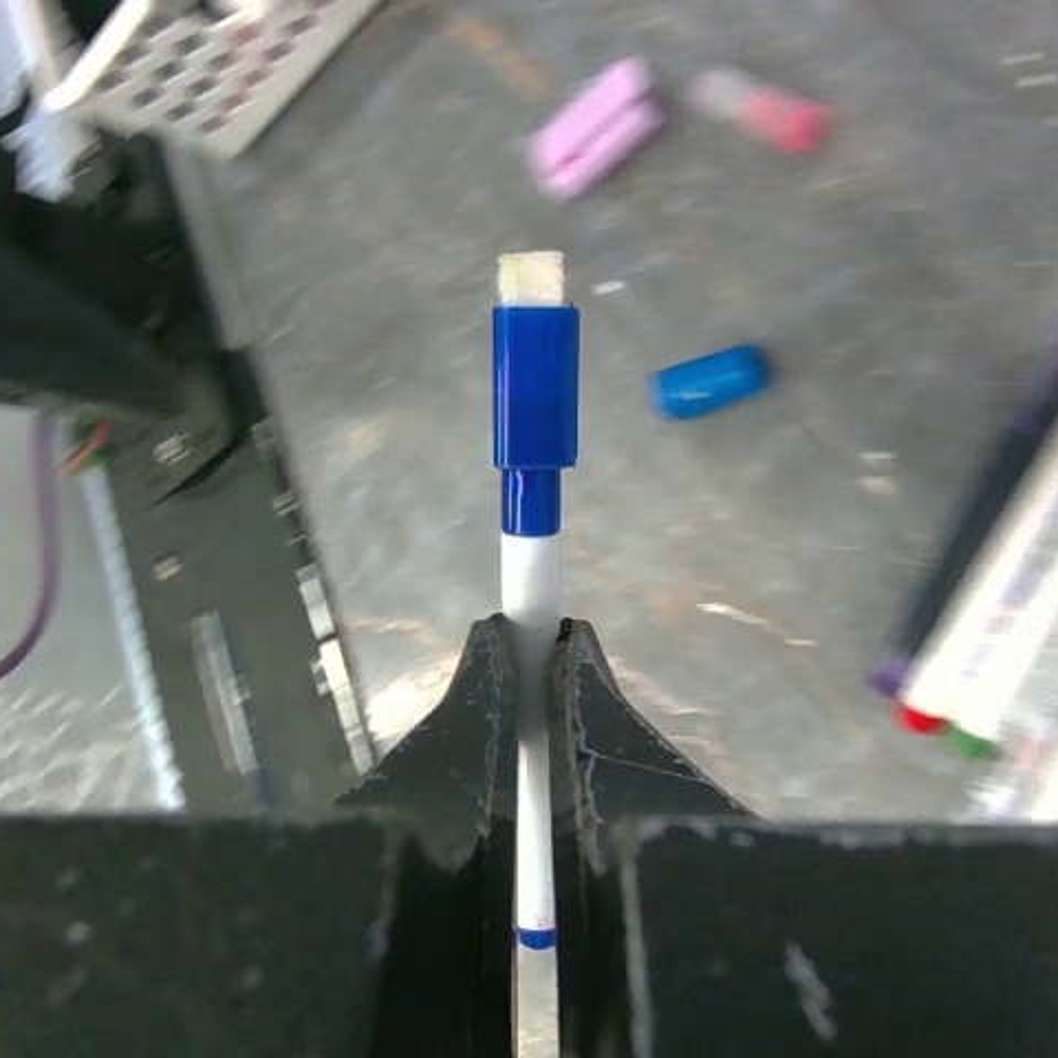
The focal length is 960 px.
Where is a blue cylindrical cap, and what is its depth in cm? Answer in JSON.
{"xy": [715, 380], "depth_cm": 27.6}
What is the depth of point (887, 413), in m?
0.261
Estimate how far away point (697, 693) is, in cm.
28.9
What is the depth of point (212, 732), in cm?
41.2
